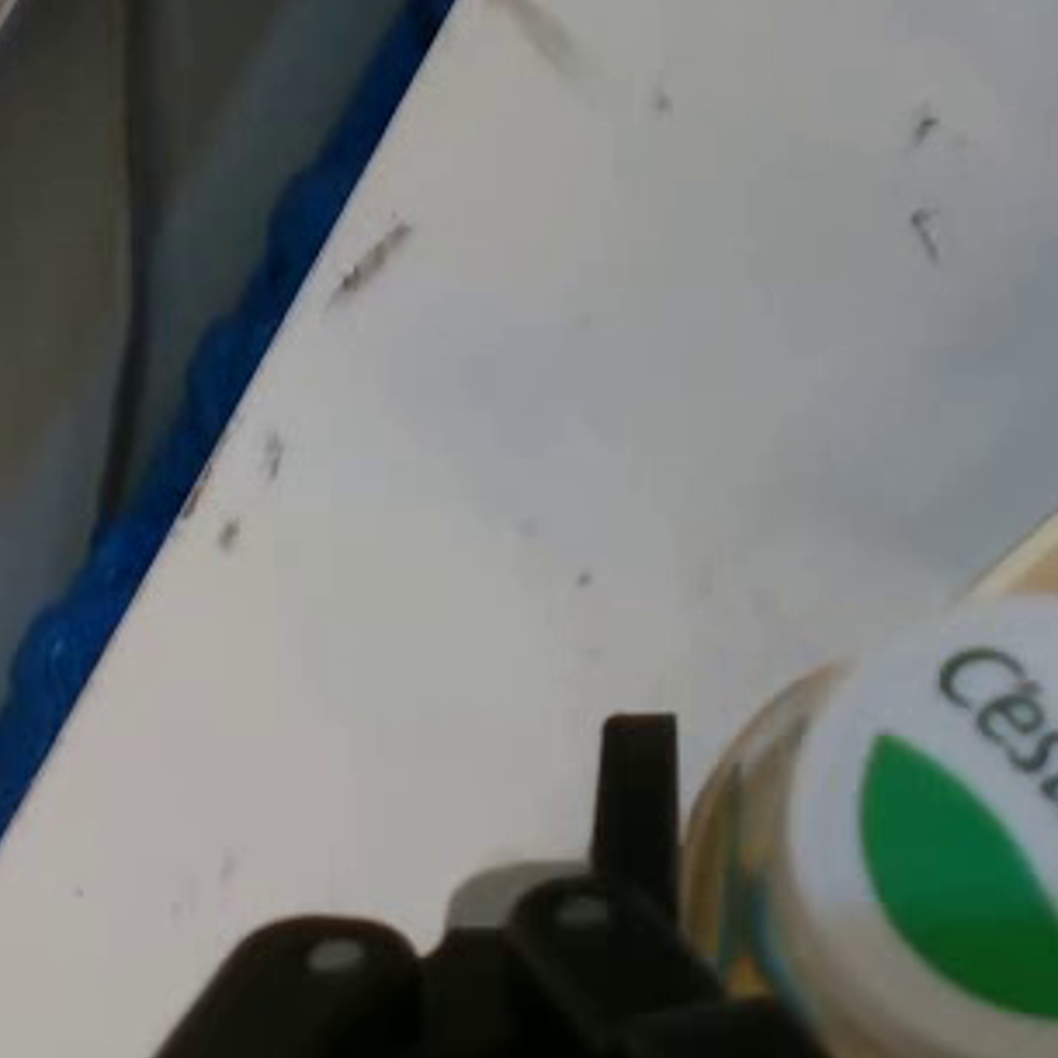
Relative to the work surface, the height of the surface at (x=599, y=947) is 21.1 centimetres.
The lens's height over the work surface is 34.1 centimetres.
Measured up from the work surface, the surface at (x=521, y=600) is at 0.0 centimetres.
